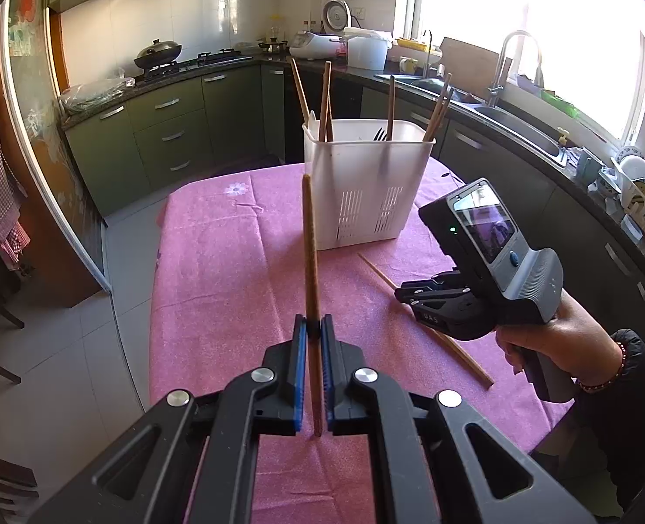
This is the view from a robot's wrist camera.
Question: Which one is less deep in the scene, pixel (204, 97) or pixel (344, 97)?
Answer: pixel (344, 97)

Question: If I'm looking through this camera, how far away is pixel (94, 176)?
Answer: 110.6 cm

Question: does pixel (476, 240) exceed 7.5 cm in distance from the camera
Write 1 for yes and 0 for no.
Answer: 1

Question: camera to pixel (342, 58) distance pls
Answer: 121.5 cm

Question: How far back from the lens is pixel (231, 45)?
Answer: 149.4 cm

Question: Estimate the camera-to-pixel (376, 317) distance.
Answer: 29.6 cm

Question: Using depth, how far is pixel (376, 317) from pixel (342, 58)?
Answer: 153.5 cm

